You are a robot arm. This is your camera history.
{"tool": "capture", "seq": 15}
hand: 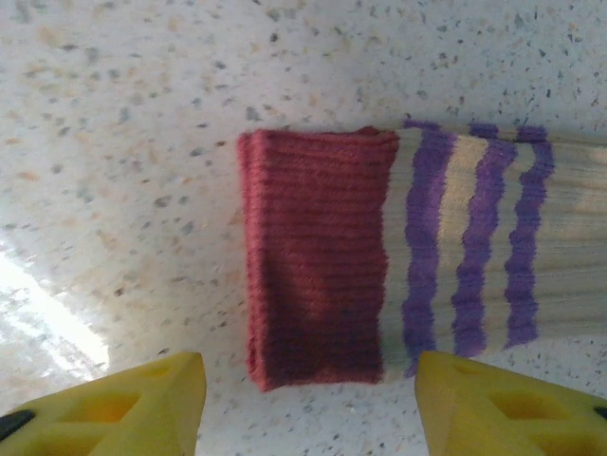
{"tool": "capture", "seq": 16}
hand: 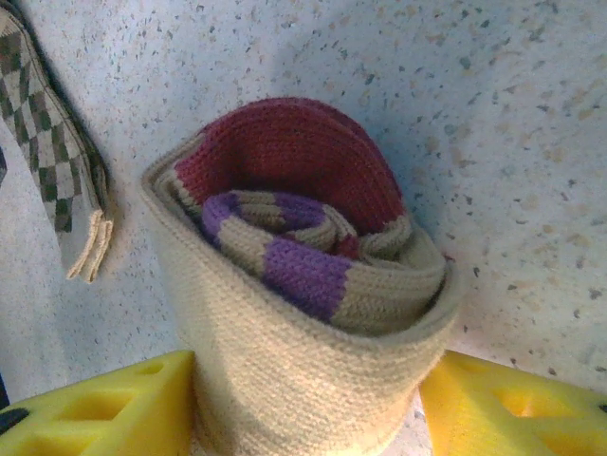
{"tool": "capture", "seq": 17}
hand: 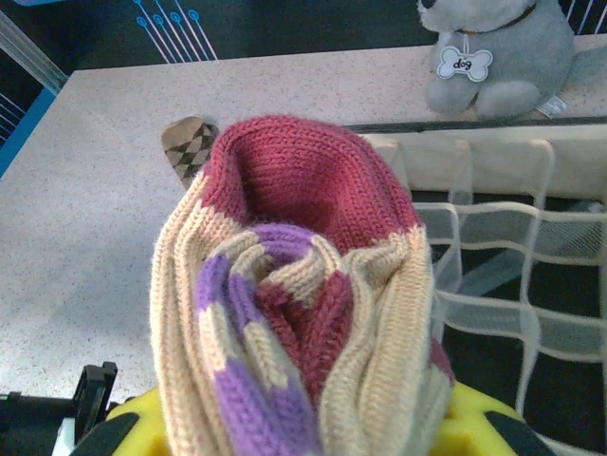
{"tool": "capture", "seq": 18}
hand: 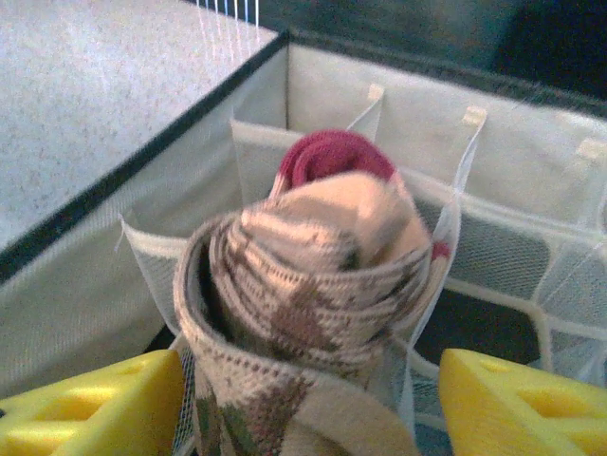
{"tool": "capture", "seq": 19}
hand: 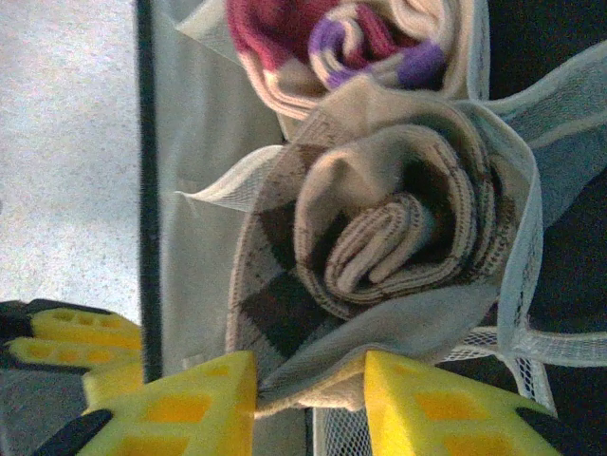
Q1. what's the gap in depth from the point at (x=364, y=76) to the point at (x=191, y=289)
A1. around 0.054 m

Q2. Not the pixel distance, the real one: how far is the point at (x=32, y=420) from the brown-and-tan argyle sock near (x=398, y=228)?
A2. around 0.162 m

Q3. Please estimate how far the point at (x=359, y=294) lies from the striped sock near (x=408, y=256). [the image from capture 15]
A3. around 0.019 m

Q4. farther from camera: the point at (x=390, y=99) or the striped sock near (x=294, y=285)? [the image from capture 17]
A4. the point at (x=390, y=99)

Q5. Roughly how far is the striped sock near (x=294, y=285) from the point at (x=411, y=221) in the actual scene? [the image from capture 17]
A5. around 0.028 m

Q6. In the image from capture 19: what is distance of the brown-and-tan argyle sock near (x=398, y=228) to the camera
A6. around 0.108 m

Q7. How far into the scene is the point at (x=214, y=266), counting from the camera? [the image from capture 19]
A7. around 0.173 m

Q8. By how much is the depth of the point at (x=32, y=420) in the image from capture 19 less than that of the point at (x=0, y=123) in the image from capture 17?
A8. 0.613 m

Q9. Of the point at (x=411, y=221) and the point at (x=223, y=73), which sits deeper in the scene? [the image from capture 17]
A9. the point at (x=223, y=73)

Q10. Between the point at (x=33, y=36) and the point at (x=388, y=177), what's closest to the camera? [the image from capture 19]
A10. the point at (x=388, y=177)

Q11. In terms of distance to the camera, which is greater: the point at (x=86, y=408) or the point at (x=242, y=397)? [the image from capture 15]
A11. the point at (x=242, y=397)

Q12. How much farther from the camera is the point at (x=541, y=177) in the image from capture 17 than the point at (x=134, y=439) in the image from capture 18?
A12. 0.294 m

